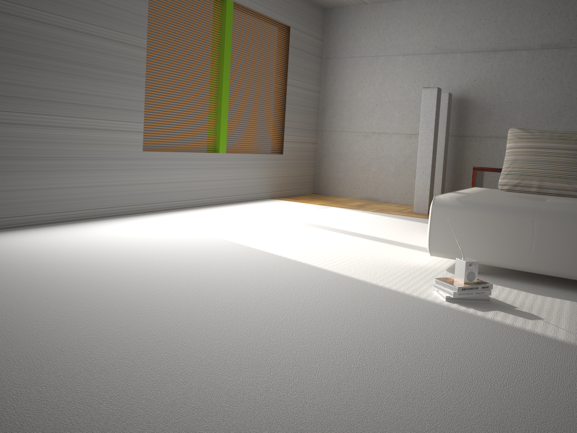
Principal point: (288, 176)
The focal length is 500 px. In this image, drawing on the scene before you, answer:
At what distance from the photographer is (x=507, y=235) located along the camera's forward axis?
3317 millimetres

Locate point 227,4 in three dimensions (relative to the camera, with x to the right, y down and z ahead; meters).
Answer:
(-0.76, -2.16, 6.25)

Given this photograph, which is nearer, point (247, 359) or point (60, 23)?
point (247, 359)

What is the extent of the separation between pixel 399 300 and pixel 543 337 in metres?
0.73

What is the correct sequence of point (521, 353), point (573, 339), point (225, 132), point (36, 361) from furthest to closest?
point (225, 132)
point (573, 339)
point (521, 353)
point (36, 361)

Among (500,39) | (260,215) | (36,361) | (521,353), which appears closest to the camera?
(36,361)

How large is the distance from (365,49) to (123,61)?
14.2 ft

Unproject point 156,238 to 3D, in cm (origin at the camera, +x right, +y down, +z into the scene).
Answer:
(-107, 51, 407)

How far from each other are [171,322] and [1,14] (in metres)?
3.09

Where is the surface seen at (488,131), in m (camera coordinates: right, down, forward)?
(2.86, -0.65, 7.11)

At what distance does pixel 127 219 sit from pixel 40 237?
108cm

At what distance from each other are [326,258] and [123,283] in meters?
1.52

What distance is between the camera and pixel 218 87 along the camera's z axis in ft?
20.8

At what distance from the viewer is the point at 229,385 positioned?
1.71 m

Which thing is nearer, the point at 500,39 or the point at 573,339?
the point at 573,339

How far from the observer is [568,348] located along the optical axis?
2.22 m

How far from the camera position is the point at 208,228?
4.67m

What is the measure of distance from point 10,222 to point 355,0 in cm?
593

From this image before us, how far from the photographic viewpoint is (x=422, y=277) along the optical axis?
3328 mm

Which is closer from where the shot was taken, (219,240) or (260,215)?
(219,240)

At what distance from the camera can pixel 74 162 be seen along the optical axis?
4.58 meters

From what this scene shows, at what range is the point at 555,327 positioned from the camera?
2490 mm

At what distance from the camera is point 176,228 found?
4569 millimetres
